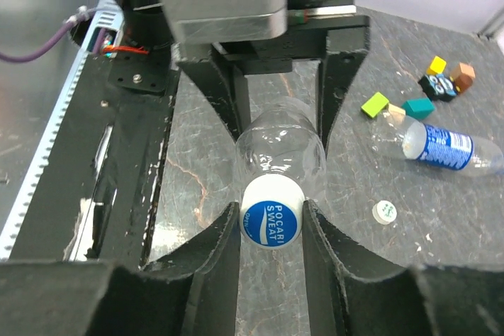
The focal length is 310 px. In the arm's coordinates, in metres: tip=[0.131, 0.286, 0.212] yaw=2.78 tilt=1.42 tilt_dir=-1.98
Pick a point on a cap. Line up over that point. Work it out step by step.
Cap: pixel (272, 215)
Going straight down, the gripper lands at: (272, 205)
Error right in the image ≈ -0.007 m
Error up in the image ≈ -0.015 m
Image right, in the arm's axes = (cos(yaw), sin(yaw)) = (cos(2.78), sin(2.78)) = (-0.935, 0.354)
Image up, in the arm's axes = (-sin(yaw), cos(yaw)) = (-0.354, -0.935)
Move = error right × image right + error up × image up = -0.007 × (-0.935, 0.354) + (-0.015) × (-0.354, -0.935) = (0.012, 0.012) m
New position = tip + move = (0.131, 0.286) + (0.012, 0.012) = (0.143, 0.298) m
Distance to move = √(0.012² + 0.012²) = 0.017 m
Lined up before moving (within 0.02 m)? 0.017 < 0.02, so yes
